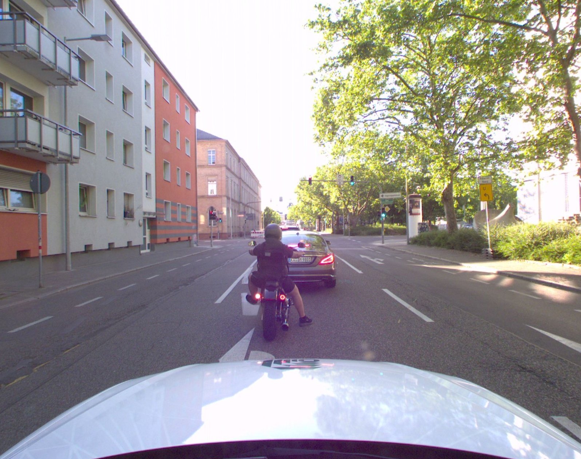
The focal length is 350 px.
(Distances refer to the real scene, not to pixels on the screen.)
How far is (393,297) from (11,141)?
36.5ft

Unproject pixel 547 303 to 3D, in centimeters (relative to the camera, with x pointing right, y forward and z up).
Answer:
(504, 702, -143)

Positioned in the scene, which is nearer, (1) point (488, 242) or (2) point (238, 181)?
(1) point (488, 242)

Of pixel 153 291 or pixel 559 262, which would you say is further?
pixel 559 262

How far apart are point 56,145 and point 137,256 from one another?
29.7 ft

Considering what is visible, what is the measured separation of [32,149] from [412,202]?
94.1 feet

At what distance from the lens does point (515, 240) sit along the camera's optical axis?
1390cm

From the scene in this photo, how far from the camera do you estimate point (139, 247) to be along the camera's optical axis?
65.2 feet

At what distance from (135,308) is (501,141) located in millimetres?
21566

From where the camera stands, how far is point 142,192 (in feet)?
65.7

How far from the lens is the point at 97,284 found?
10665 millimetres

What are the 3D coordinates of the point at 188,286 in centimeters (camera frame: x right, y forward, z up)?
(-286, 974, -155)

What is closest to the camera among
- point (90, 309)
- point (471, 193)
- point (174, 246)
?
point (90, 309)

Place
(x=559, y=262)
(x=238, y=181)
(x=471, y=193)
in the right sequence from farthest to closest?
(x=238, y=181) → (x=471, y=193) → (x=559, y=262)

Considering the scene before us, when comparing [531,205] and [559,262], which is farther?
[531,205]

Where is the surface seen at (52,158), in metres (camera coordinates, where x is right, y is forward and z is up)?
(-7.91, 11.52, 2.32)

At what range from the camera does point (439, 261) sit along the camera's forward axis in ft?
51.2

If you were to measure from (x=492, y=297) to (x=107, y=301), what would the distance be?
333 inches

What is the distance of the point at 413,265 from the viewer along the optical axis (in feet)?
45.6

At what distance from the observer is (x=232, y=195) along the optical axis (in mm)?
54035

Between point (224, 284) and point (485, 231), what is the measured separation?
40.5 feet

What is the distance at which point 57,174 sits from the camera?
12754 mm

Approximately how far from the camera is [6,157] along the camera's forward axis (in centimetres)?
1046
